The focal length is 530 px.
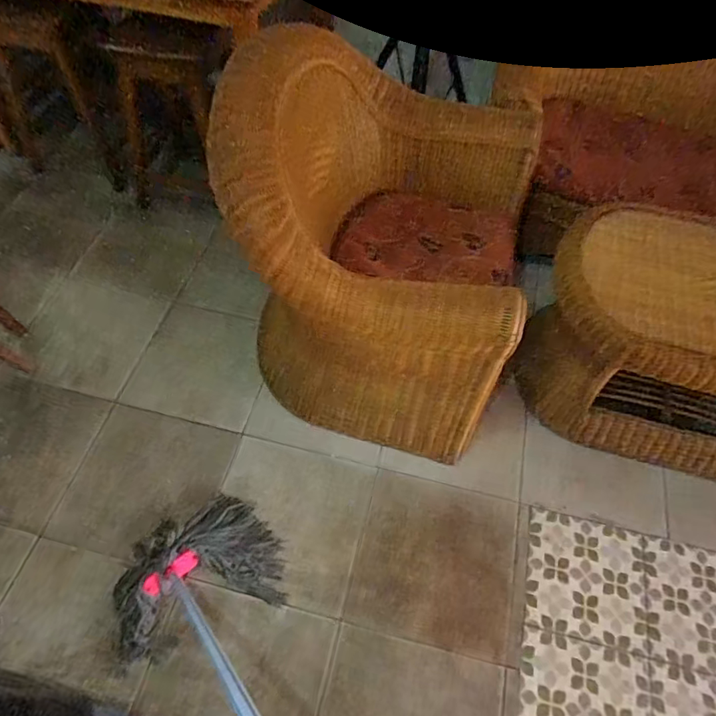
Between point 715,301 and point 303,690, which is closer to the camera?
point 303,690

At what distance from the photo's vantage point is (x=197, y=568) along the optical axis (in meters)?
1.29

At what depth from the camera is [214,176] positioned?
1.02 m

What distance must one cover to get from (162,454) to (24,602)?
46.8 cm

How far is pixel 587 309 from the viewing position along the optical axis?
1266mm

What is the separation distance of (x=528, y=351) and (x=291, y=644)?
101.3cm

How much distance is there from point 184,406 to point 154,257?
0.58 m

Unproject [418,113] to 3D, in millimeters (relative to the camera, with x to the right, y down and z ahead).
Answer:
(169, -688, 1485)

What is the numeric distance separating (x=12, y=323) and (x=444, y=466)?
135.4 cm

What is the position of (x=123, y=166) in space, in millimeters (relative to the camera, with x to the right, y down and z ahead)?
(-858, -702, 1932)

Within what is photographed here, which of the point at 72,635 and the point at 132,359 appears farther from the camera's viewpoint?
the point at 132,359

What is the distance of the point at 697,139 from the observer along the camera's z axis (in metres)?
1.44

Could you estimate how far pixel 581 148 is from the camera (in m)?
1.61

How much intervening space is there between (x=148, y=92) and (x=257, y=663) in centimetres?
181.6

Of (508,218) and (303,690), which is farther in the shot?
(508,218)

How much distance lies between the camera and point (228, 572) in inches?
51.35

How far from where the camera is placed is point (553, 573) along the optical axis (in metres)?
1.34

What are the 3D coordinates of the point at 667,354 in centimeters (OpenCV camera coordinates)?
(70.8, -0.8, 120.8)

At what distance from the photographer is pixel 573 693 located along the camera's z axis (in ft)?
3.93

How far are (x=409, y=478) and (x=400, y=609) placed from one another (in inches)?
13.79

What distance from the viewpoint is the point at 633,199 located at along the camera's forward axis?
59.99 inches

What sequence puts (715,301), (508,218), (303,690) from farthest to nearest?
(508,218) > (715,301) > (303,690)

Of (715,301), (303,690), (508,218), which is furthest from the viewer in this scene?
(508,218)
